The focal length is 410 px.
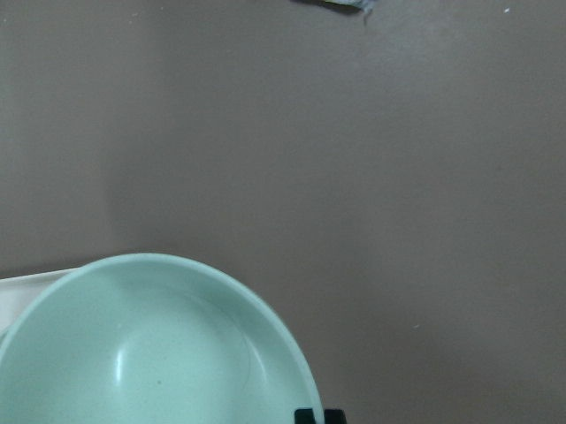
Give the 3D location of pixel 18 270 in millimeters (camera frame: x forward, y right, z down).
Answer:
(401, -261, 59)

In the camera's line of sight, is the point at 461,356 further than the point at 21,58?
No

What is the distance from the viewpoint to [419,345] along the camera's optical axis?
12.57 inches

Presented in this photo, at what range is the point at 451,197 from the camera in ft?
1.041

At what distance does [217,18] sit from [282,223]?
191 millimetres

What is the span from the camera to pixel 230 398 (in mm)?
204

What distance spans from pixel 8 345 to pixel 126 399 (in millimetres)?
60

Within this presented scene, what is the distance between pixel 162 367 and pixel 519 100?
307 mm

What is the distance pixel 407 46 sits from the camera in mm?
327

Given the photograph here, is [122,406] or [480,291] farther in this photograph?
[480,291]

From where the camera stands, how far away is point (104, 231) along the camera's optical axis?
0.381 meters

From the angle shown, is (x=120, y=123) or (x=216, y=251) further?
(x=120, y=123)

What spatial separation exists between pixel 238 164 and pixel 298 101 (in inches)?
2.93

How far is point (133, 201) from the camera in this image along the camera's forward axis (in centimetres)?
37.6

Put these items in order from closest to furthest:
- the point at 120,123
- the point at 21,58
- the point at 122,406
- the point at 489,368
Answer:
the point at 122,406
the point at 489,368
the point at 120,123
the point at 21,58

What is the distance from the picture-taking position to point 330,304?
335 mm

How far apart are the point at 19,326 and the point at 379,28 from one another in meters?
0.318

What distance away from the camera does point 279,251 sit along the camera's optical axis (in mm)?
345

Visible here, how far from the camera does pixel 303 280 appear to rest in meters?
0.340

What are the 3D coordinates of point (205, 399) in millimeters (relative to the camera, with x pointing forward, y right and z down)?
(205, -39, 95)

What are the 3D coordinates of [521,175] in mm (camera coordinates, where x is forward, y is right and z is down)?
(307, 178, -27)

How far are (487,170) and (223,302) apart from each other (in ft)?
0.740

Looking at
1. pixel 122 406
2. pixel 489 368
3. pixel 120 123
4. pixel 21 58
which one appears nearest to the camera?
pixel 122 406
